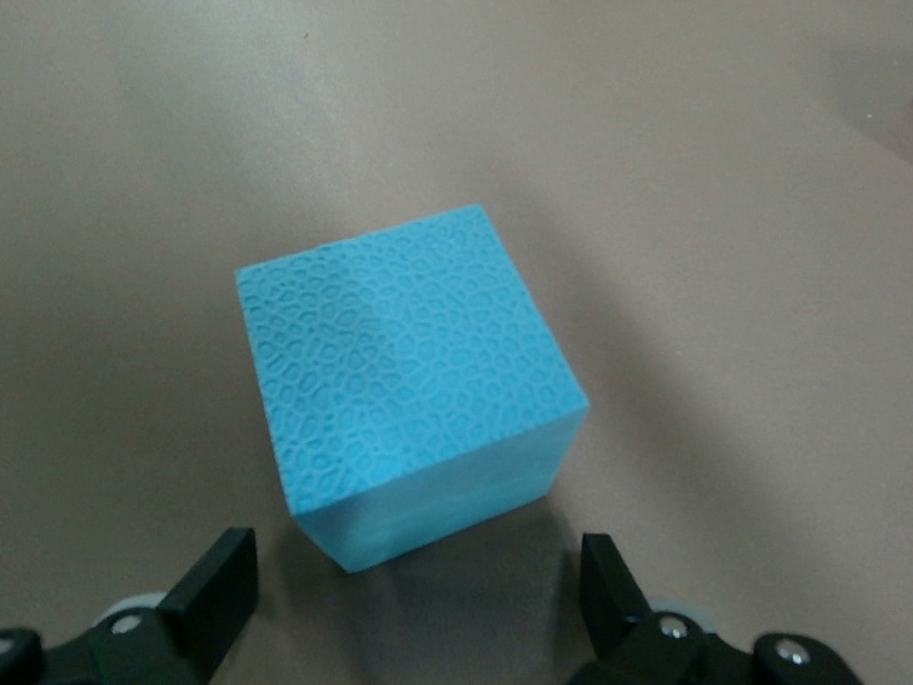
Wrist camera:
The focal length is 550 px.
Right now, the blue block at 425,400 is 7.3 cm from the gripper tips.
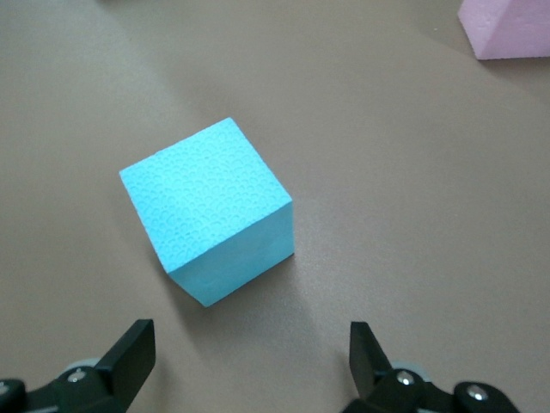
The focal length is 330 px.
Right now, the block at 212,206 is 6.5 cm from the gripper tips.
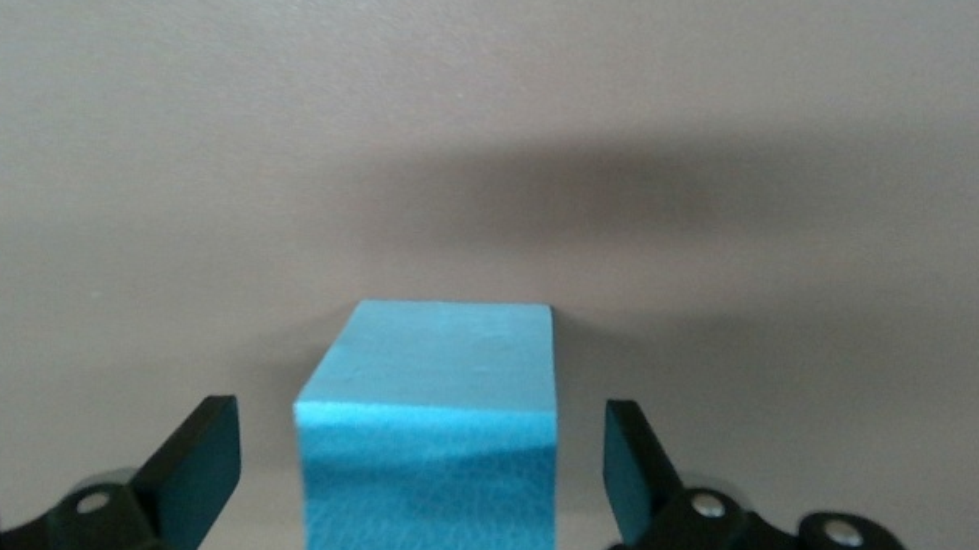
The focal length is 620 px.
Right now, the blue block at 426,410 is 2.9 cm from the gripper tips.
